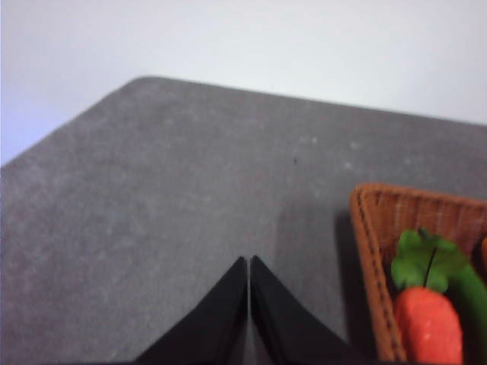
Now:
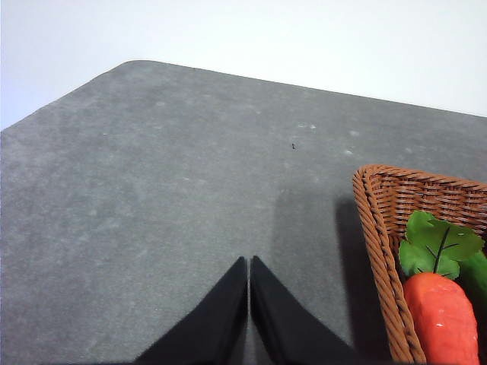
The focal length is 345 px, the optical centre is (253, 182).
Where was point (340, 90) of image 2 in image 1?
[341, 102]
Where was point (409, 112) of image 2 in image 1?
[409, 122]
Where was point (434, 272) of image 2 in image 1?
[424, 286]
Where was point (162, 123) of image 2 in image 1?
[170, 141]
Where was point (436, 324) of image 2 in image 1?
[423, 336]
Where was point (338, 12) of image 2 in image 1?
[338, 27]
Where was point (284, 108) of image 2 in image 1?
[287, 122]
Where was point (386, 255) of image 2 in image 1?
[378, 273]
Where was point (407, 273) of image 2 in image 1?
[399, 287]
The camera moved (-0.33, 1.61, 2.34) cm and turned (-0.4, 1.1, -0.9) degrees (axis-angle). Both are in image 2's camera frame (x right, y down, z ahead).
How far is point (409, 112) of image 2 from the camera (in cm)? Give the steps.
In image 1: (409, 122)
Lens distortion: small
With the camera's turn undone = (409, 122) rotated by (0.4, -1.1, 0.9) degrees = (402, 122)
Shift in y = 122 - 112 = 10 px
Pixels from centre = 122 - 182 = -60 px
Depth = (focal length * move down - pixels from centre * move ahead) / shift = (345 * 1.61 - (-60) * 2.34) / 10 = (555.45 - (-140.4)) / 10 = 695.85 / 10 = 69.6 cm
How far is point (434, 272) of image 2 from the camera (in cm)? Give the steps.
In image 1: (424, 286)
Lens distortion: small
With the camera's turn undone = (424, 286) rotated by (0.4, -1.1, 0.9) degrees = (414, 285)
Shift in x = 414 - 434 = -20 px
Pixels from centre = 414 - 253 = 161 px
Depth = (focal length * move right - pixels from centre * move ahead) / shift = (345 * (-0.33) - 161 * 2.34) / (-20) = (-113.85 - 376.74) / (-20) = -490.59 / (-20) = 24.5 cm
